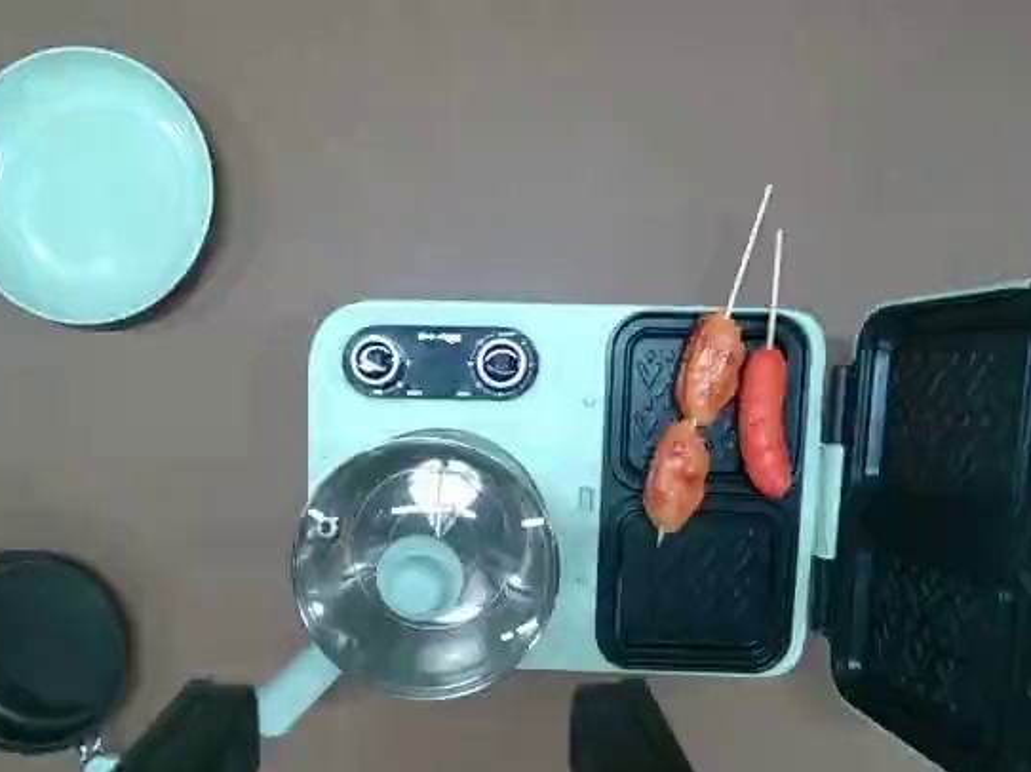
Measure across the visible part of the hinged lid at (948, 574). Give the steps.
Real size ≈ 25.4 cm
Edge pixels: (948, 297), (948, 771)
Size in the image = 771 - 297 = 474 px
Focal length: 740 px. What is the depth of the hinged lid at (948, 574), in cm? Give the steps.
Distance from the camera = focal length · real size / size in the image = 740 · 25.4 / 474 = 39.7 cm
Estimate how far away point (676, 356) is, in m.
0.502
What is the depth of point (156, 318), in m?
0.567
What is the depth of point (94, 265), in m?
0.558
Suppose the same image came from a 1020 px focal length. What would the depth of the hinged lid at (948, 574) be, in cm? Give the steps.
Distance from the camera = focal length · real size / size in the image = 1020 · 25.4 / 474 = 54.7 cm
